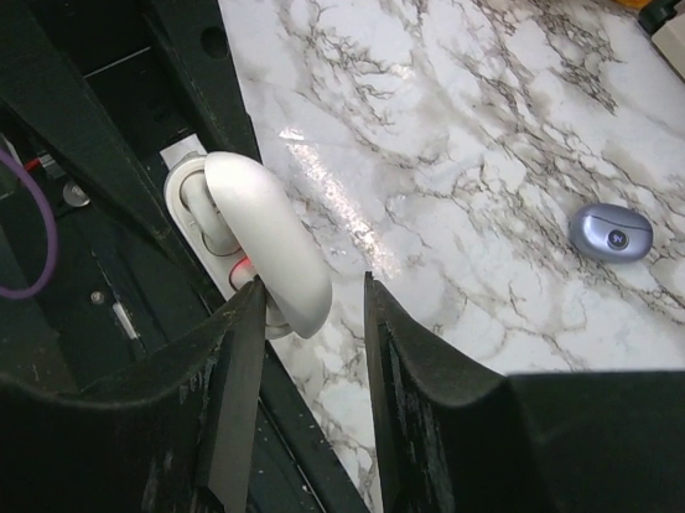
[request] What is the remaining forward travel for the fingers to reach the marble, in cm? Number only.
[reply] 30.0
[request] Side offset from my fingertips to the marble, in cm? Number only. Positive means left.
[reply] -11.1
